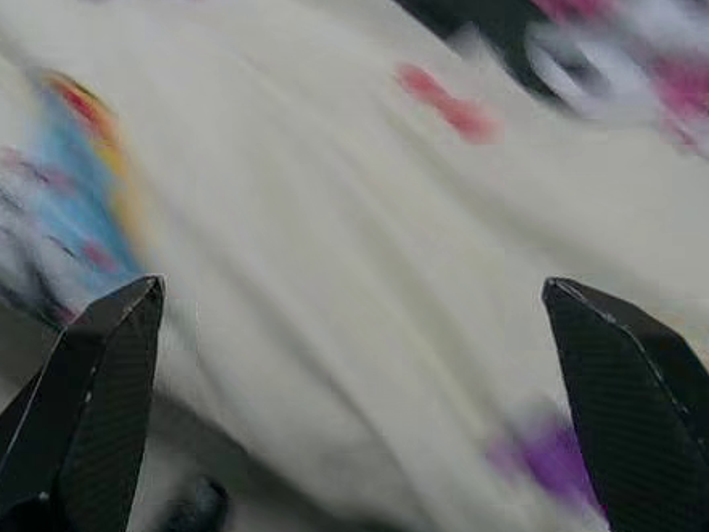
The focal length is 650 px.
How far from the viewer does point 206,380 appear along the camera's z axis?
0.295 metres

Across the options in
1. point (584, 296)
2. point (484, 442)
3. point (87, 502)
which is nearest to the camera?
point (87, 502)

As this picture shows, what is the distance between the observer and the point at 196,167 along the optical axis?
308 millimetres

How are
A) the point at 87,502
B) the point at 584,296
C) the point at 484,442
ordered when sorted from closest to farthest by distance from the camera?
the point at 87,502 < the point at 584,296 < the point at 484,442

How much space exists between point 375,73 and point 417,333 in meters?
0.139

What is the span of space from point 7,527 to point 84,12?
1.145 ft

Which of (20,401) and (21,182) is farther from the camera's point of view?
(21,182)

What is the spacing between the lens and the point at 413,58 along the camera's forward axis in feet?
1.108

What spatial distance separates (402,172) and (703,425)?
0.241m

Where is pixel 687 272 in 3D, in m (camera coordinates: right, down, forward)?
(0.136, 0.002, 0.281)

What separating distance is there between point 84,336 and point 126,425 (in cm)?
1.4

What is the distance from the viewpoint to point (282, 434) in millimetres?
288

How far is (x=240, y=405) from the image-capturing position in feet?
0.953

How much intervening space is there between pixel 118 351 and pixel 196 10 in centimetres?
31.1

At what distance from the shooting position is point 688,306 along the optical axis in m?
0.276

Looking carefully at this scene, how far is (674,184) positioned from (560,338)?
212mm

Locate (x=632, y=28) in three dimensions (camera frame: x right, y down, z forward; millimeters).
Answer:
(133, -115, 317)

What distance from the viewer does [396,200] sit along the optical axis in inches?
12.01

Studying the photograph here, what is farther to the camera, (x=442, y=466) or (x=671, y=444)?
(x=442, y=466)

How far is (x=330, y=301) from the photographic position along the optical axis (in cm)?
28.7

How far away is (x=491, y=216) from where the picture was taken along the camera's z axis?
0.984 ft

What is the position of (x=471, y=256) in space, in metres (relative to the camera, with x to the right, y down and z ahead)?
(0.051, -0.005, 0.293)

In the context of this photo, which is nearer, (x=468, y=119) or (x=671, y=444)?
(x=671, y=444)
